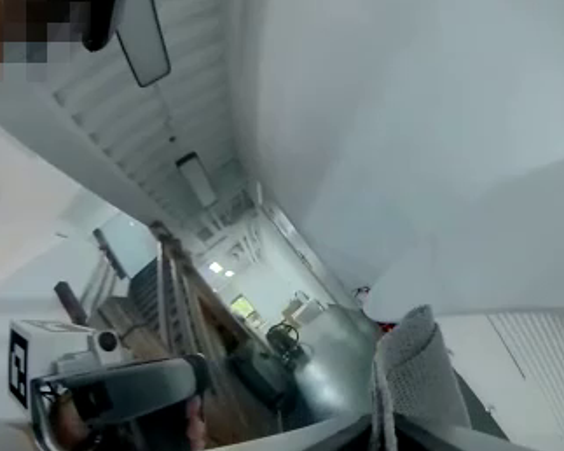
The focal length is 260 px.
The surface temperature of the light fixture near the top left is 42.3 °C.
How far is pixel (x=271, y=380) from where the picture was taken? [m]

Roughly 2.06 m.

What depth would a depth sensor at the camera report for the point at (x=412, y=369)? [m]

Roughly 0.10 m.

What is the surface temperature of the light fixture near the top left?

42.3 °C

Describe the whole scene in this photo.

The view is tilted and shows the inside of a room with a pale ceiling, hanging light fixtures and a large pale surface filling the upper right. Wooden framing and a handheld device with a black-and-white marker are on the left, and a textured pale gripper finger is at the bottom. Further back there is a bright area with some cluttered objects.

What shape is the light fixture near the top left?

A long rectangle

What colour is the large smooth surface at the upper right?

It is a pale bluish grey.

